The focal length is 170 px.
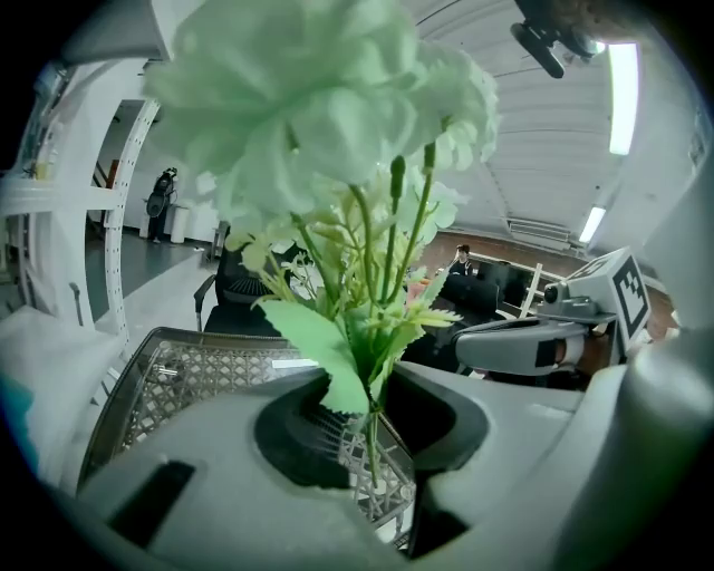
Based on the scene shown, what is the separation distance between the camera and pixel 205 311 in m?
1.401

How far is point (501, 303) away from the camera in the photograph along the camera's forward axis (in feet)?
9.697

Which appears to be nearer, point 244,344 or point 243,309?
point 244,344

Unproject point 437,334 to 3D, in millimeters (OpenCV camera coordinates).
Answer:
(419, 277, 855)

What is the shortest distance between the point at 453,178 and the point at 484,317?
300.6 centimetres

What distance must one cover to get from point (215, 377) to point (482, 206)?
4.470m

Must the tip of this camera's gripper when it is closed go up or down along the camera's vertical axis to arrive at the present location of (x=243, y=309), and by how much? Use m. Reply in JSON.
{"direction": "down", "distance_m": 0.122}

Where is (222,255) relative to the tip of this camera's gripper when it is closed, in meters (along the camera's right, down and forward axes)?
(-0.879, -0.227, 0.771)

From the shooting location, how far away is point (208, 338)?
0.407 meters

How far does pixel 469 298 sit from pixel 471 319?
115 millimetres

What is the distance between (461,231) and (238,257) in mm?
5361

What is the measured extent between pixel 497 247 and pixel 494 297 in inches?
165.71

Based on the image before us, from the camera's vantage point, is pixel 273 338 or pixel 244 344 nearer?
pixel 244 344

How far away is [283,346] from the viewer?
1.752 feet

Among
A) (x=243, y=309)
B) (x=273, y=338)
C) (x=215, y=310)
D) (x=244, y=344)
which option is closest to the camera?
(x=244, y=344)

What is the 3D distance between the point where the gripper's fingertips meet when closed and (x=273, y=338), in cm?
55.8

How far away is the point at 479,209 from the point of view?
10.433 ft

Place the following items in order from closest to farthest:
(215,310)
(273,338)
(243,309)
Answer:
(273,338), (215,310), (243,309)

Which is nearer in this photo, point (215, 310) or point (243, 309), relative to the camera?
point (215, 310)

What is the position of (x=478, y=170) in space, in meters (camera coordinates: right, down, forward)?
(1.659, -1.614, 1.842)

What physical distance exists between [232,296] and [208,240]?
3.250m

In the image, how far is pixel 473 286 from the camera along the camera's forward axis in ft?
2.677

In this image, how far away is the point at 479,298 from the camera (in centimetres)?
77.0

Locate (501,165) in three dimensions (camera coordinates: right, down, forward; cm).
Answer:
(205.7, -173.4, 173.7)

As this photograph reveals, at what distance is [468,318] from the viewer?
795mm

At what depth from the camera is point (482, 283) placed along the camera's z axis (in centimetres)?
78.4
